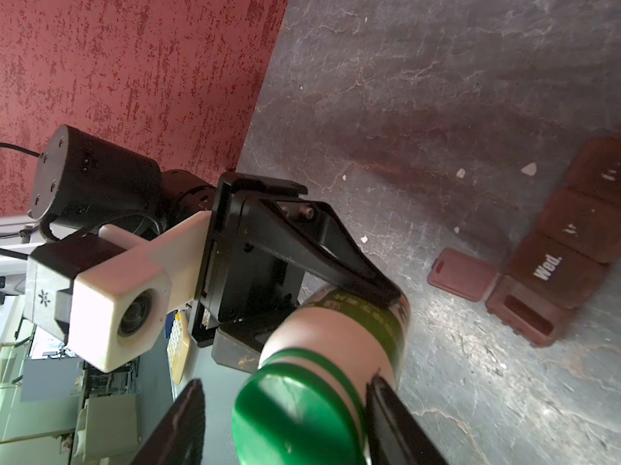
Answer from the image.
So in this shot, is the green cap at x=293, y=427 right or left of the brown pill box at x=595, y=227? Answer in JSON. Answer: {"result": "left"}
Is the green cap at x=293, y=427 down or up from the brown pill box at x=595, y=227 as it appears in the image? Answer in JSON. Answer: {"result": "down"}
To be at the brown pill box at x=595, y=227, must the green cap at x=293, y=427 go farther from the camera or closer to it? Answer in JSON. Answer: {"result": "farther"}
